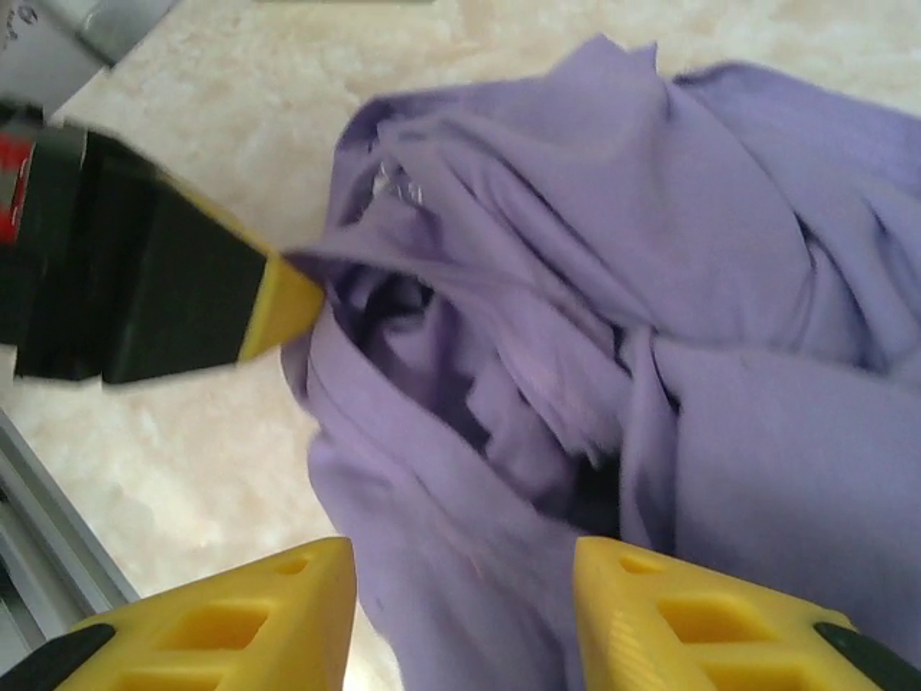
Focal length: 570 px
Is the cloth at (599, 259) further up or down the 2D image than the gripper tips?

The cloth at (599, 259) is further up in the 2D image.

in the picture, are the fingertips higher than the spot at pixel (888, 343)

No.

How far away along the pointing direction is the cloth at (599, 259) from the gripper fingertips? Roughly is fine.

Roughly 4 inches.

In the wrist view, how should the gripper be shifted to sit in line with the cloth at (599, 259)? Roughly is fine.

2 inches right, then 1 inch up.

